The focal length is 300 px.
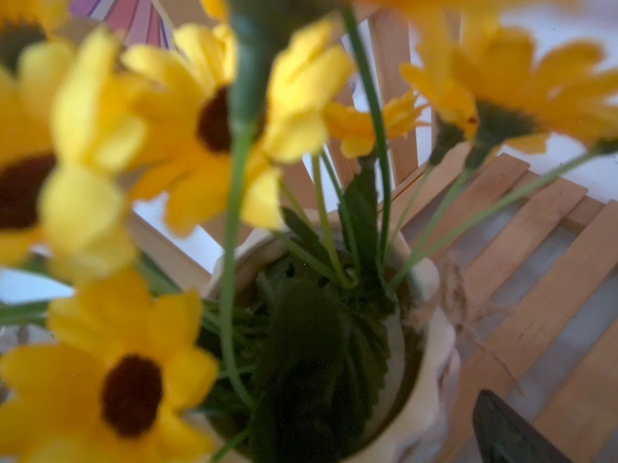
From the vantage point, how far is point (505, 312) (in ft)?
0.493

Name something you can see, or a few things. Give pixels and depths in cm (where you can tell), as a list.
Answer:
- slatted wooden shelves (563, 293): 14.4 cm
- white ribbed sunflower pot (427, 409)

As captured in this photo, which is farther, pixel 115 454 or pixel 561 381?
pixel 561 381

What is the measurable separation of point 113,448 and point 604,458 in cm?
17.1

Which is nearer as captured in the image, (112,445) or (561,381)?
(112,445)

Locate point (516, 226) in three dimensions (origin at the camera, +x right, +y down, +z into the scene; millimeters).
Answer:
(127, -3, 172)

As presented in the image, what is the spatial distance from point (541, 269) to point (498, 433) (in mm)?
115

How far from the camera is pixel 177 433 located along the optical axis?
55mm

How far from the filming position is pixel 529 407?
0.417 ft

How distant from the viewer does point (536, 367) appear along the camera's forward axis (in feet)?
0.438

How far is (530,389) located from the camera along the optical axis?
130mm

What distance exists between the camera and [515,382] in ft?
0.438

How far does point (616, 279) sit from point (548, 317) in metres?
0.038

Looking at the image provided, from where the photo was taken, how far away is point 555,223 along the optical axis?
16.2 cm

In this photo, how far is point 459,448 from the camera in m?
0.129

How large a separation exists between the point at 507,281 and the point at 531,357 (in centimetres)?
3.8

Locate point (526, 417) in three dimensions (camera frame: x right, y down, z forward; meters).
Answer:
(0.099, 0.079, 0.126)

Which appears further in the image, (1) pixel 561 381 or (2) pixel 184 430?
(1) pixel 561 381
